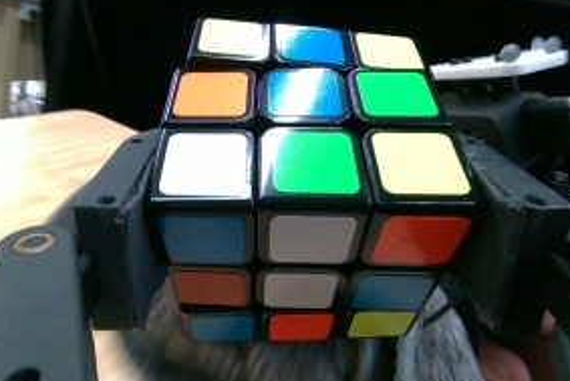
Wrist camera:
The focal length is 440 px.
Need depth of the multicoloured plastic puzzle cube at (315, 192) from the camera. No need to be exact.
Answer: It's 3 in away.
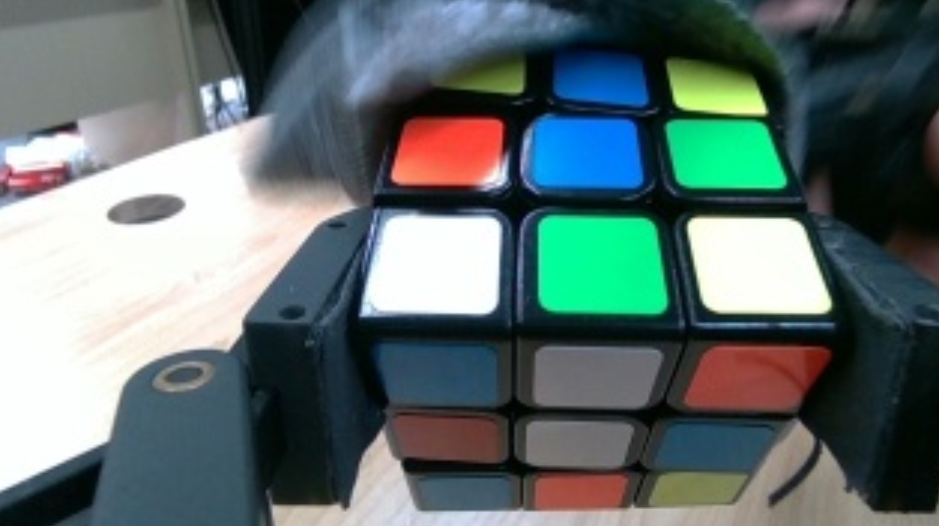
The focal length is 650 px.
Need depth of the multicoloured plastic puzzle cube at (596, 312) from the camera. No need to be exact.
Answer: It's 3 in away.
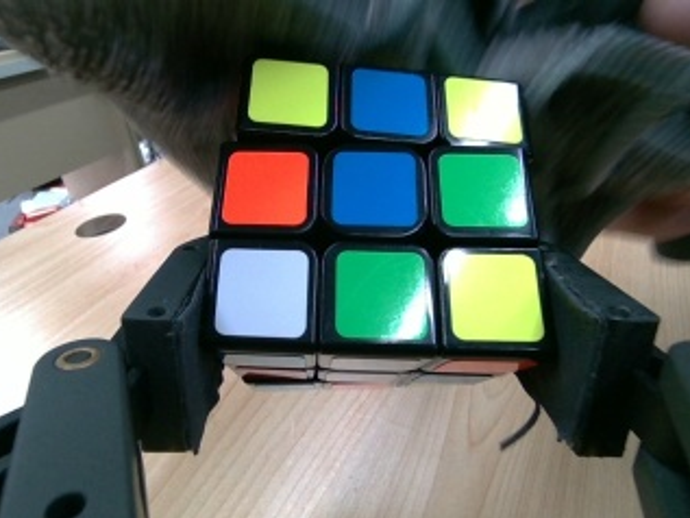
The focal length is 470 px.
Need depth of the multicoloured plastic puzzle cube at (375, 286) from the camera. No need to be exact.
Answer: It's 3 in away.
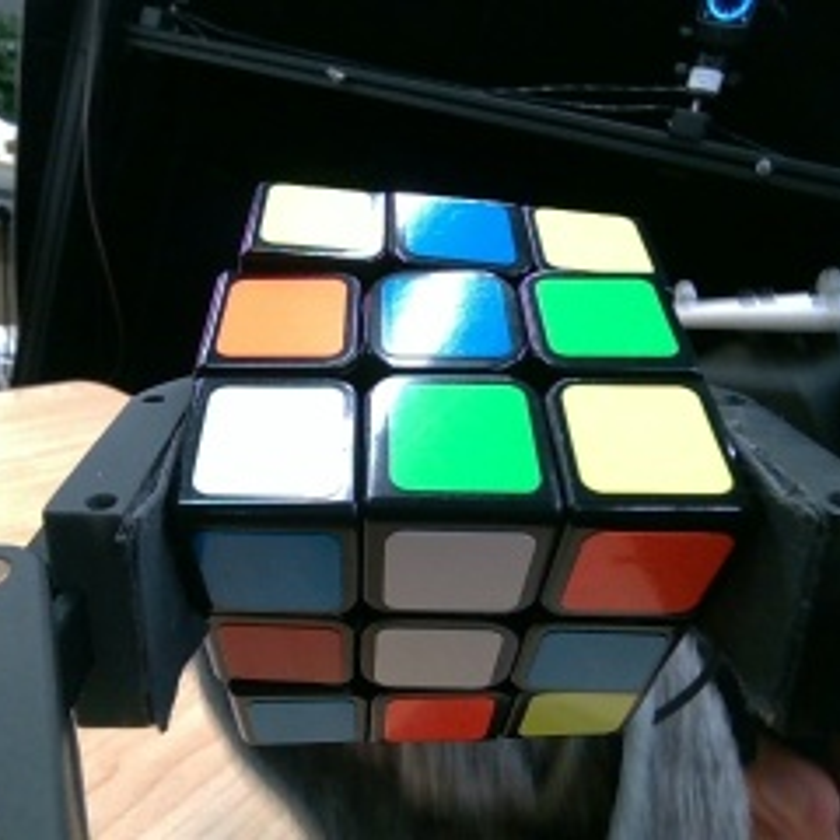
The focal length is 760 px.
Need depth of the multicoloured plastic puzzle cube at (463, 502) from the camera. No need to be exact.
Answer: It's 3 in away.
